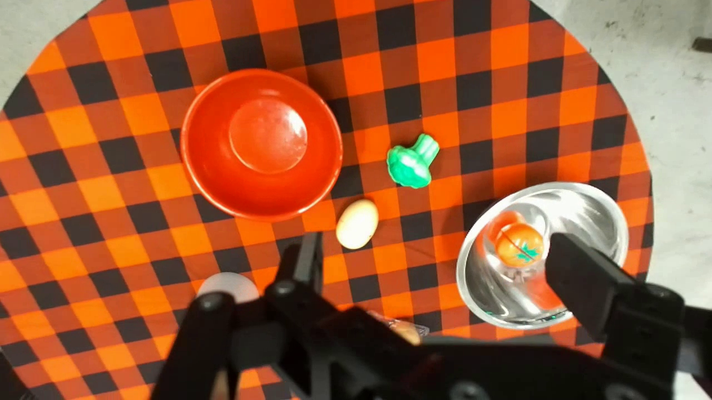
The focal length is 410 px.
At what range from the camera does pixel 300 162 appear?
0.480m

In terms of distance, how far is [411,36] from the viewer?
43.5cm

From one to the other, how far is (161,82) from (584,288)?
17.46 inches

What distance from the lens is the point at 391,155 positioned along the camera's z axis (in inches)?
17.96

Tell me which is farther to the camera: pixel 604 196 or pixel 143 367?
pixel 143 367

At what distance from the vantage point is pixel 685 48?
1.167 meters

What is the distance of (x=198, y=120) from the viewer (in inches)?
16.21

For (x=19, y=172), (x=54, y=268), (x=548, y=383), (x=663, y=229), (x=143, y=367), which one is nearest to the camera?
(x=548, y=383)

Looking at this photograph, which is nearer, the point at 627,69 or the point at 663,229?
the point at 627,69

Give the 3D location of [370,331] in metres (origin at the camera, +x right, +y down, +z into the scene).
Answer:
(0.003, 0.029, 0.091)

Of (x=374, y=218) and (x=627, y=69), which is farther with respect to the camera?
(x=627, y=69)

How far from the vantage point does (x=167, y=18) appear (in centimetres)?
41.5

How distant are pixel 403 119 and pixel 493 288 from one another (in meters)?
0.249

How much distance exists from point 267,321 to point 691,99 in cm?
155.7

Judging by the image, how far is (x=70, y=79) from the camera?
0.432m

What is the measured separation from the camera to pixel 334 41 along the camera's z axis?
433 mm

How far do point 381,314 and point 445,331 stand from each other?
10.4 centimetres

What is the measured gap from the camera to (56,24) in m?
0.990

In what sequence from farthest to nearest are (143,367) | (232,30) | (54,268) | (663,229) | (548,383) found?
(663,229) > (143,367) > (54,268) > (232,30) > (548,383)

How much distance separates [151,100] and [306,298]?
1.365ft

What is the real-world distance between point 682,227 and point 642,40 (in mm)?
679

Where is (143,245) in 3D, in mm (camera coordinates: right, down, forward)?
(-267, 57, 513)

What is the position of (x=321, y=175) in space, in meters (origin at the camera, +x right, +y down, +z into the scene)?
(-0.038, -0.028, 0.455)
